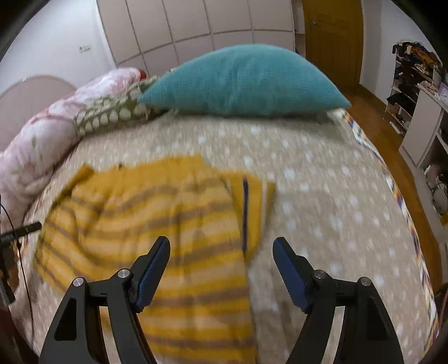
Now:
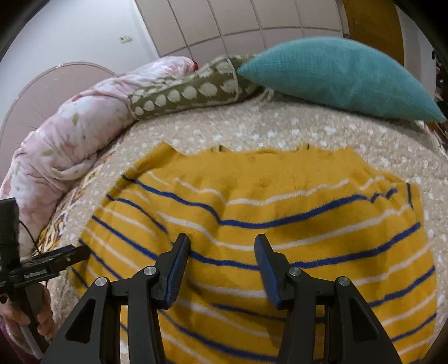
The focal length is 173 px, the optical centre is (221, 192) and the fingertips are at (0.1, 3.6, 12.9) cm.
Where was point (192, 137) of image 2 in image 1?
[111, 155]
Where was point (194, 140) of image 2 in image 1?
[112, 159]
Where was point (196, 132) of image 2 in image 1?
[115, 151]
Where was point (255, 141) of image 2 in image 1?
[146, 157]
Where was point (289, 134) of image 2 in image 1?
[170, 148]
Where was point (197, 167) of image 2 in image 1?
[105, 181]
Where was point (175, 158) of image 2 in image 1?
[92, 176]
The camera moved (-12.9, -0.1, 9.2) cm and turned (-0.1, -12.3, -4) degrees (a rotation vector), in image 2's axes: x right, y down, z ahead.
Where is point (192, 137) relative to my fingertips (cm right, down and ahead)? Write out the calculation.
In image 1: (111, 155)
Lens distortion: too large to triangulate
Depth by eye ≈ 32.3 cm
Right of the camera ≈ -5.7 cm
Down from the camera ≈ -10.9 cm
From the fingertips = (right, down, depth) − fingertips = (-5.7, -10.9, 32.3) − (0.1, 3.6, 12.9) = (-5.8, -14.5, 19.4) cm
If I closed now, would that point be between the fingertips? no
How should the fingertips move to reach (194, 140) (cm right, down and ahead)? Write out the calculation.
In image 1: (112, 159)
Lens distortion: too large to triangulate
Depth by eye ≈ 31.1 cm
Right of the camera ≈ -4.9 cm
Down from the camera ≈ -9.7 cm
From the fingertips = (right, down, depth) − fingertips = (-4.9, -9.7, 31.1) − (0.1, 3.6, 12.9) = (-5.0, -13.3, 18.2) cm
If I closed now, would that point be between the fingertips? no
